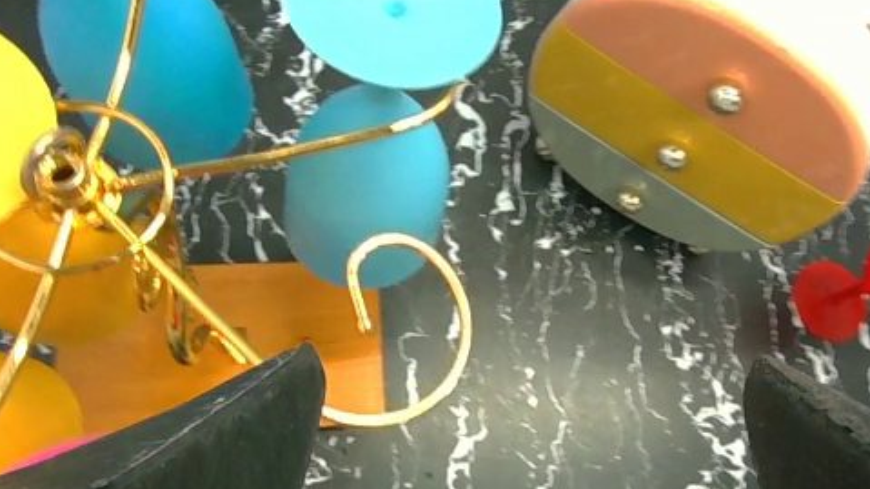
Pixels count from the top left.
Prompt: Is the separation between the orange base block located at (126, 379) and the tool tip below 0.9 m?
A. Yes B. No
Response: A

